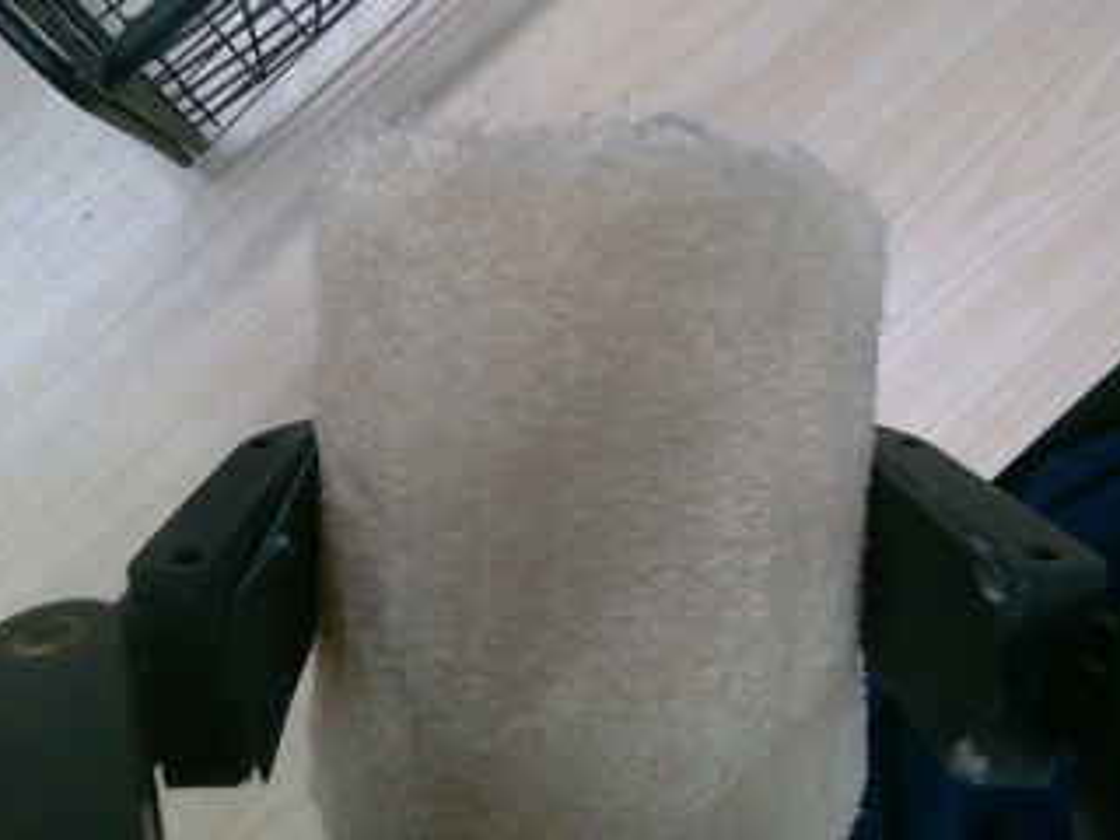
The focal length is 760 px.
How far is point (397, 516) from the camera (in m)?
0.08
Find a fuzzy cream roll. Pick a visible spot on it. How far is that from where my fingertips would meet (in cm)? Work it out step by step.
Where the fingertips would meet: at (569, 470), depth ≈ 11.4 cm
Fuzzy cream roll: at (596, 474), depth ≈ 7.2 cm
Ahead = object depth - fingertip depth = 7.2 - 11.4 = -4.2 cm
Right of the fingertips ≈ -0.1 cm
Down from the fingertips ≈ -0.2 cm
Total distance = sqrt(ahead^2 + right^2 + down^2) = sqrt((-4.2)^2 + (-0.1)^2 + (-0.2)^2) = 4.2 cm
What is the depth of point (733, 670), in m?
0.07
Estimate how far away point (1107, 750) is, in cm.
6.3
